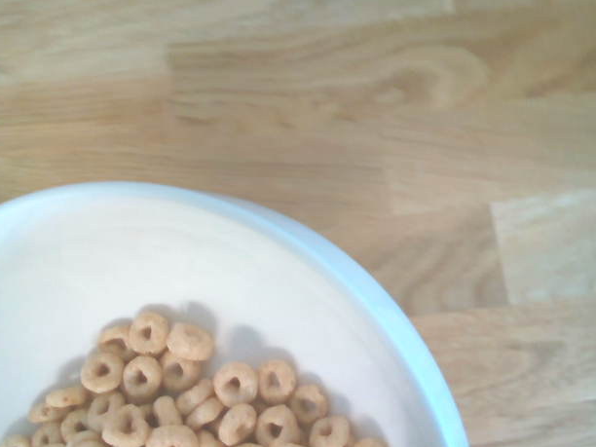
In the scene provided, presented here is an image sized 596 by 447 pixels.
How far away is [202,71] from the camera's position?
0.297 m

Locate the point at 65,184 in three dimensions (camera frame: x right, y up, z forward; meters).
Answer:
(-0.112, 0.019, 0.288)

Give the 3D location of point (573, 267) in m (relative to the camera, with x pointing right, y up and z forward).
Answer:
(0.135, -0.022, 0.292)

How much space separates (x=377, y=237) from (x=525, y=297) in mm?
78

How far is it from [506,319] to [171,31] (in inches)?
8.62

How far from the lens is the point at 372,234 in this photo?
0.290 metres

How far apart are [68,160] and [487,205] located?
0.678 ft

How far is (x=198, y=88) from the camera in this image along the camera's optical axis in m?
0.296

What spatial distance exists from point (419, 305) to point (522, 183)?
81mm

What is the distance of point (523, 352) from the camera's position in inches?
11.28

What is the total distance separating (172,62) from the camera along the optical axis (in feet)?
0.976

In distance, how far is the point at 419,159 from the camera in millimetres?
296

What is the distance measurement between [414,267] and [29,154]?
19.5cm

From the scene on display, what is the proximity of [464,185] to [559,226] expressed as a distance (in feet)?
0.167

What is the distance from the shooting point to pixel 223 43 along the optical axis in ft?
0.983

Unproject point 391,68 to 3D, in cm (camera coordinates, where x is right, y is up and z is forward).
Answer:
(4.7, 7.9, 30.1)

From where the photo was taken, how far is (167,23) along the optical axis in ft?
0.984

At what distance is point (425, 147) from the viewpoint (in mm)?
296
